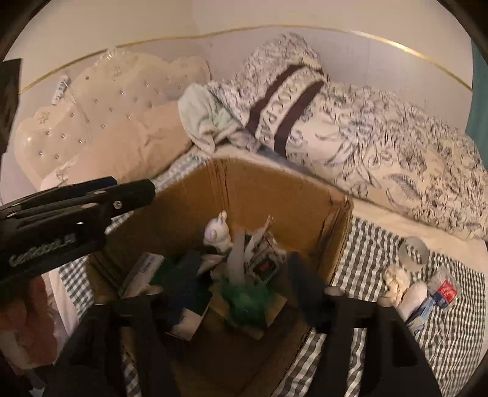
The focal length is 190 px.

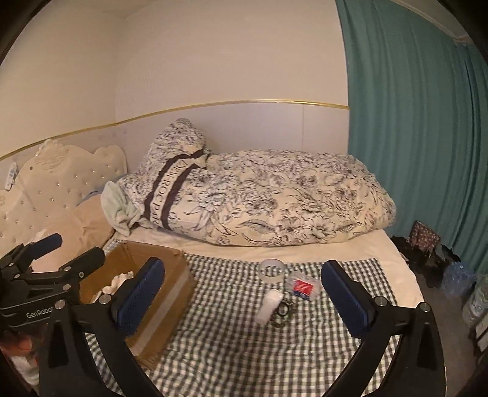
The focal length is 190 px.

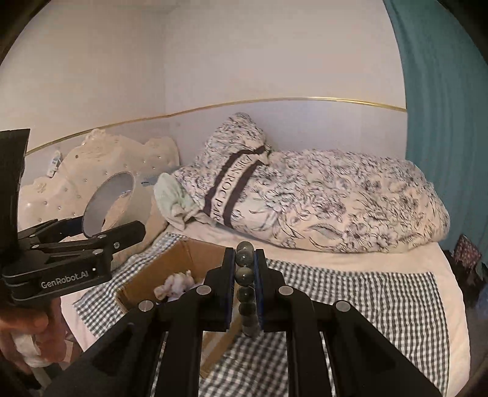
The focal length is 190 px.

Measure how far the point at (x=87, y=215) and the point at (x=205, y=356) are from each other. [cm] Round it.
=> about 27 cm
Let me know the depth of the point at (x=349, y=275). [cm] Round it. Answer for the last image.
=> about 49 cm
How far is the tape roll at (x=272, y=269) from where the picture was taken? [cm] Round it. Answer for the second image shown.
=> about 57 cm
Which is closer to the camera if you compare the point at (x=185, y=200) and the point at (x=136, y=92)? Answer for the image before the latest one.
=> the point at (x=185, y=200)
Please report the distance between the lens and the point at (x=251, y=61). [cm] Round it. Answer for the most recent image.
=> about 112 cm
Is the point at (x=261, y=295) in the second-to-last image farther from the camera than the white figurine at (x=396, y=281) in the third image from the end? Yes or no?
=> yes
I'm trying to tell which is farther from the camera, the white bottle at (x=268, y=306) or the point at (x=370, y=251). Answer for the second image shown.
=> the point at (x=370, y=251)
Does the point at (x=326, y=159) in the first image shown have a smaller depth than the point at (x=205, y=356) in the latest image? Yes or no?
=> no
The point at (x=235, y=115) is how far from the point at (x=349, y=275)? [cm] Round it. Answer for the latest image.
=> about 105 cm
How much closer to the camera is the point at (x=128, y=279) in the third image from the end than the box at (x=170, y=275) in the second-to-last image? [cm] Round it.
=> 17 cm
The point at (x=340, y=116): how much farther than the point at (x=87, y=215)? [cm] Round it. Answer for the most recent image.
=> about 87 cm
